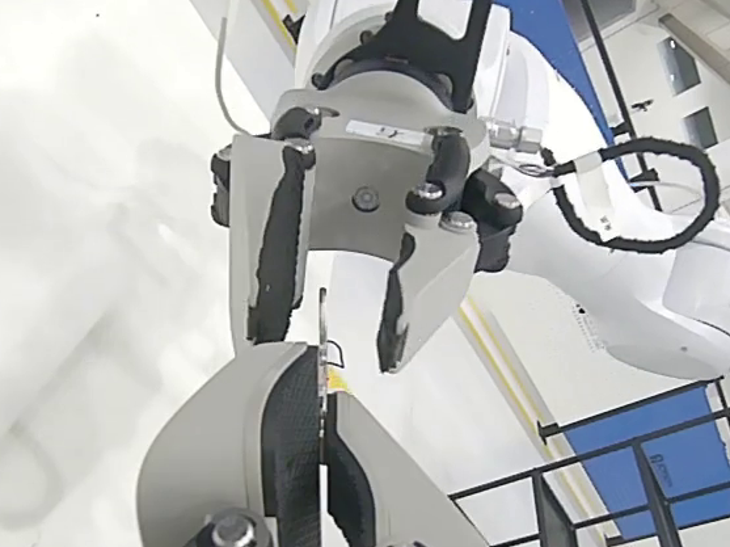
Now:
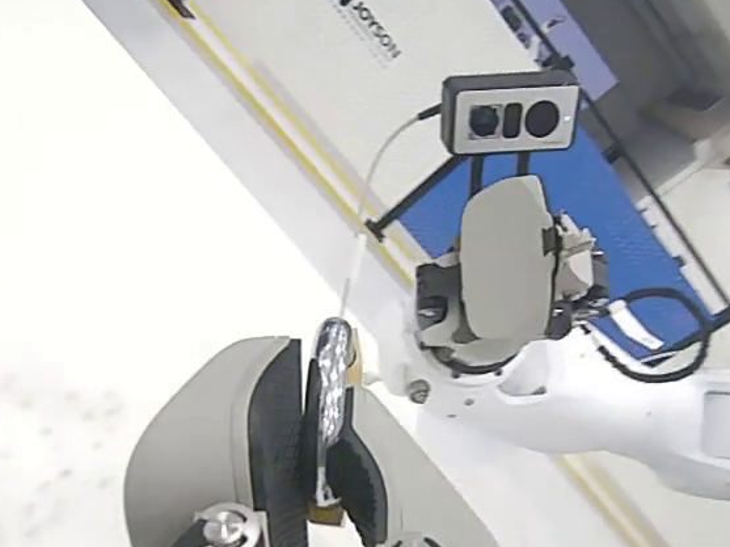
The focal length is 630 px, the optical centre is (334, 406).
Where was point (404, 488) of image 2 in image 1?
moved
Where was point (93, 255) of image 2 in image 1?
out of view
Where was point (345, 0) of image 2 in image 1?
out of view
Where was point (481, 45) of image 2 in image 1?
out of view
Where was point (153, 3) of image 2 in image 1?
out of view
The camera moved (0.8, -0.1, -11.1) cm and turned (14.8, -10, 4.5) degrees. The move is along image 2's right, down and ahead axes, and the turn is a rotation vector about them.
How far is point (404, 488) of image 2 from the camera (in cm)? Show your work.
Match in image 1: it moved, so can't triangulate
Depth ~ 10.6 cm
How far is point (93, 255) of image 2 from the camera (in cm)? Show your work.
Match in image 1: out of view, so can't triangulate
Depth ~ 42.9 cm
